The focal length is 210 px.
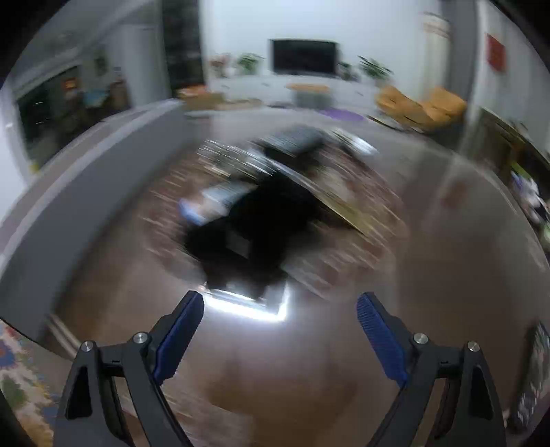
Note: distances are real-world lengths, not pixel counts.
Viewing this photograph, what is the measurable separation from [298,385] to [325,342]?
0.036 m

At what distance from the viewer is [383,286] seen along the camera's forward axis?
0.510 feet

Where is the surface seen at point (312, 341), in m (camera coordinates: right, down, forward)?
(0.024, 0.072, 0.130)

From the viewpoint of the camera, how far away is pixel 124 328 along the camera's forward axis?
0.412 ft

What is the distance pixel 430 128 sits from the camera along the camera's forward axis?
140.1cm

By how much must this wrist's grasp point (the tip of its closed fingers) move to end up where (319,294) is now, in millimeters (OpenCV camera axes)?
(32, 8, 25)

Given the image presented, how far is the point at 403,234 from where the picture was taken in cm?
19.3

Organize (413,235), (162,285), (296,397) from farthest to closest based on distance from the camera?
(413,235), (162,285), (296,397)

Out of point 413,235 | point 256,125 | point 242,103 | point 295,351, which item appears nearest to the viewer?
point 295,351

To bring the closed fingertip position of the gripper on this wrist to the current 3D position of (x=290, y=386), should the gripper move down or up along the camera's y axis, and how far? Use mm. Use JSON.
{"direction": "down", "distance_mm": 59}

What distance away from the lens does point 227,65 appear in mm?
2067

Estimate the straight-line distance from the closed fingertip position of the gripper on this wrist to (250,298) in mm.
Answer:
33

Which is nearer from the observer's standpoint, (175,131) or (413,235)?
(413,235)

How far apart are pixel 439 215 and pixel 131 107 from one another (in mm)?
4225

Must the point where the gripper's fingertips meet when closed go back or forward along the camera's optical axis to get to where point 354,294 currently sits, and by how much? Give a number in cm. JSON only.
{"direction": "forward", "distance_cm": 2.4}

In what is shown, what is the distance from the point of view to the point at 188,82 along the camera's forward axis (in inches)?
90.44

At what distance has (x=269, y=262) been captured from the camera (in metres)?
0.167

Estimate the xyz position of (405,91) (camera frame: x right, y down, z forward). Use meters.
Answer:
(1.625, -1.822, 1.818)

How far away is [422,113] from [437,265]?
187.0cm

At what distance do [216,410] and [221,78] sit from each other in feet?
10.427

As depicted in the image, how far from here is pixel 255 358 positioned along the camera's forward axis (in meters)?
0.123

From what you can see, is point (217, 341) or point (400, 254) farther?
point (400, 254)

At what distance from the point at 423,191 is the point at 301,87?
92.27 inches

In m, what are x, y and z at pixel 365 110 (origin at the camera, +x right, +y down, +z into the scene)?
(1.109, -1.580, 2.140)

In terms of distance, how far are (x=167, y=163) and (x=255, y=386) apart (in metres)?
0.322

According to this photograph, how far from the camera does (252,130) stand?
35.9 centimetres

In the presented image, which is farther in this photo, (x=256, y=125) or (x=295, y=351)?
(x=256, y=125)
